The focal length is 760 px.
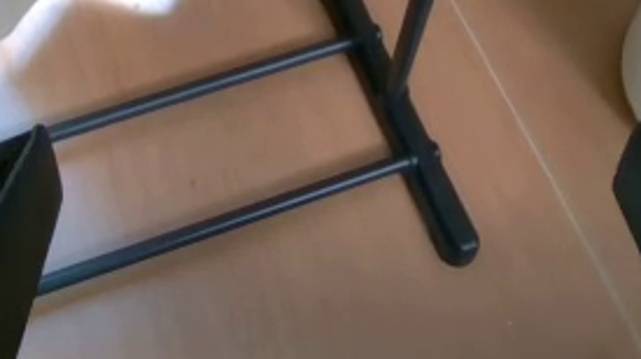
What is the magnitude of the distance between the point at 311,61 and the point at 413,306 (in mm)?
314

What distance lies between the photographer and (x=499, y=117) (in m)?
0.908

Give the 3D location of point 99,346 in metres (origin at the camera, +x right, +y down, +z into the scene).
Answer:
(-0.225, 0.169, 0.764)

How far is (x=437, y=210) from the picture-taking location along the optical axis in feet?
2.710

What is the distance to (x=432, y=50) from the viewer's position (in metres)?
0.943

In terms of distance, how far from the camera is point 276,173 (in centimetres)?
85.7

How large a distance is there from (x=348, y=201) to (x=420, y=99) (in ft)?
0.527

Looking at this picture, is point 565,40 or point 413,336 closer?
point 413,336

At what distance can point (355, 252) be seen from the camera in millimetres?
826

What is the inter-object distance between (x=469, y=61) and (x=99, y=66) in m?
0.447

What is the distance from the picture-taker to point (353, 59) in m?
0.924

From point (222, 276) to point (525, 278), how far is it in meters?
0.323

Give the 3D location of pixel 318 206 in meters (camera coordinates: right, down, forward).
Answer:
(-0.003, 0.029, 0.845)

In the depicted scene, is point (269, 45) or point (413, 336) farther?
point (269, 45)

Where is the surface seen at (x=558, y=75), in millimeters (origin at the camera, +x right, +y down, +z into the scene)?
(288, -126, 939)

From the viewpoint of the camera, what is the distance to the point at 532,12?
97.8cm

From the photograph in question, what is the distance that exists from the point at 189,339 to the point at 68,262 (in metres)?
0.154

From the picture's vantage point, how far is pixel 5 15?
849 millimetres

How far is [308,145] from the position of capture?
874 millimetres

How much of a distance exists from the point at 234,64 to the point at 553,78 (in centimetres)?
38.6
